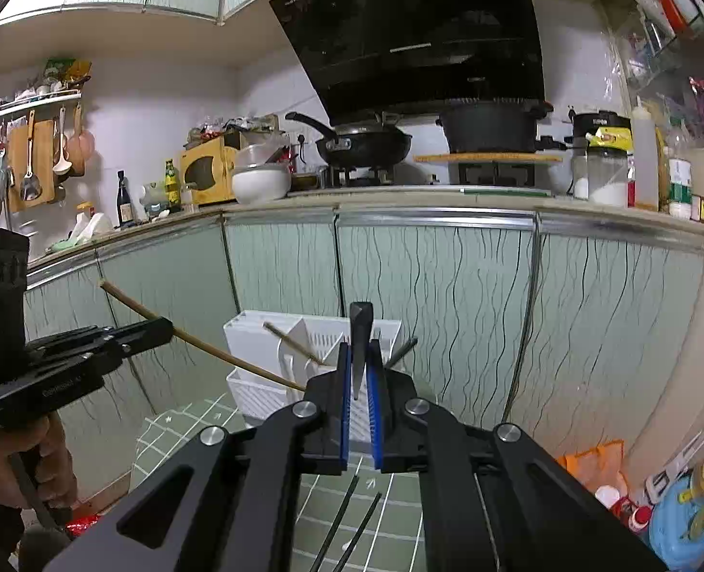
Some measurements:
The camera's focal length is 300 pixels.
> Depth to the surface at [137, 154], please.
The depth is 1005 millimetres.
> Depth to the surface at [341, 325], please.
The depth is 394 millimetres.
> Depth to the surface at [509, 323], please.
The depth is 552 millimetres.
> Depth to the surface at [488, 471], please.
The depth is 61 millimetres.
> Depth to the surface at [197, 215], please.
The depth is 828 millimetres.
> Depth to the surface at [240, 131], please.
The depth is 1014 millimetres.
